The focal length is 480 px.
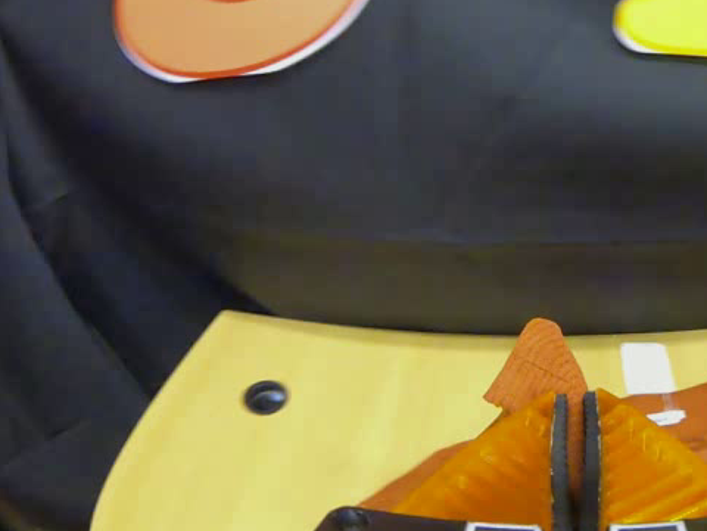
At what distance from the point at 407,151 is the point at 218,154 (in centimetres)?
19.0

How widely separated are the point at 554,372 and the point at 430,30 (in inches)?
10.98

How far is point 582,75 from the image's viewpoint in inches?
10.95

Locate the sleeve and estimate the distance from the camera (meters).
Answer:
[533, 368], 0.158 meters

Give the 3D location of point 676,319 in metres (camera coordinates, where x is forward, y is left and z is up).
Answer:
(0.412, -0.333, -0.076)

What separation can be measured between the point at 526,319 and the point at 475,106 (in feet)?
0.86

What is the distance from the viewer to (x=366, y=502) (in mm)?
364

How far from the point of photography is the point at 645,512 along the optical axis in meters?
0.07

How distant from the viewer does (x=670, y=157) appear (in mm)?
288

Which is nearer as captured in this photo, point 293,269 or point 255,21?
point 255,21

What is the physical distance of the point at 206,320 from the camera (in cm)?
65.1

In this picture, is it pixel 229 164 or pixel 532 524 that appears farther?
pixel 229 164

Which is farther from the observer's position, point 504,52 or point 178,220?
point 178,220

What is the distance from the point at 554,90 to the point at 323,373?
0.40 meters

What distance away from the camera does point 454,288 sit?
0.46 m

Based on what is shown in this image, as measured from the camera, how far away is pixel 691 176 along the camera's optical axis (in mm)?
291

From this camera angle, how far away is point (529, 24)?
273 mm

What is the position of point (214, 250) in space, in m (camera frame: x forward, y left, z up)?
(0.541, 0.167, 0.014)
